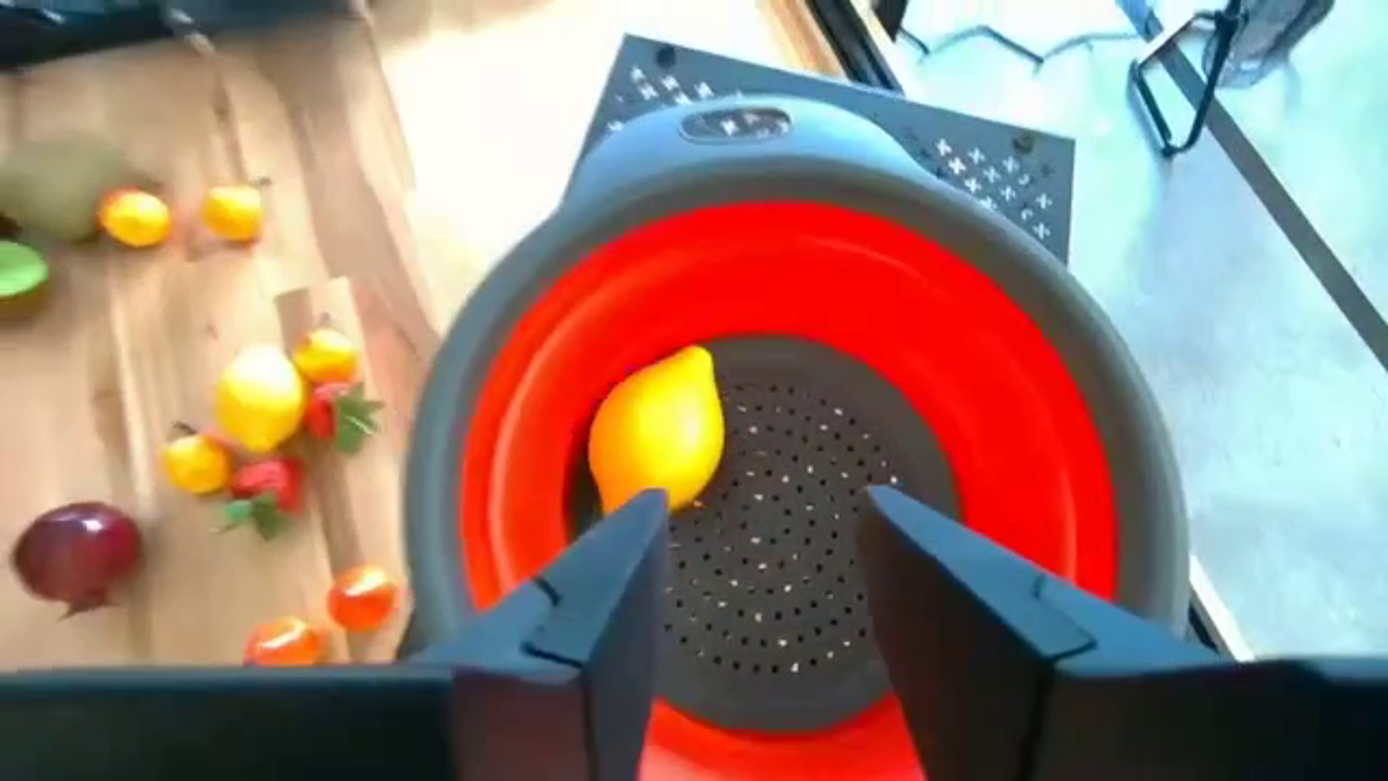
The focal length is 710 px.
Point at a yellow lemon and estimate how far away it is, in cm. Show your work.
Location: (658, 421)
Edge pixels: (590, 431), (722, 427)
Size in pixels = √((722 − 590)² + (431 − 427)²) = 132 px
True size ≈ 4.3 cm
Distance from the camera = focal length × true size / size in pixels = 710 × 4.3 / 132 = 23.1 cm
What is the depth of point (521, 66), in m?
0.485
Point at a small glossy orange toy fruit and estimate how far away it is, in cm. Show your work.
Location: (363, 593)
Edge pixels: (339, 575), (385, 621)
Size in pixels = √((385 − 339)² + (621 − 575)²) = 65 px
True size ≈ 3.2 cm
Distance from the camera = focal length × true size / size in pixels = 710 × 3.2 / 65 = 35.0 cm
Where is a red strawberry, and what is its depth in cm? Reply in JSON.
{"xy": [267, 480], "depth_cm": 35.6}
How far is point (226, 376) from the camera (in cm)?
36.2
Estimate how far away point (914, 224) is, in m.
0.216
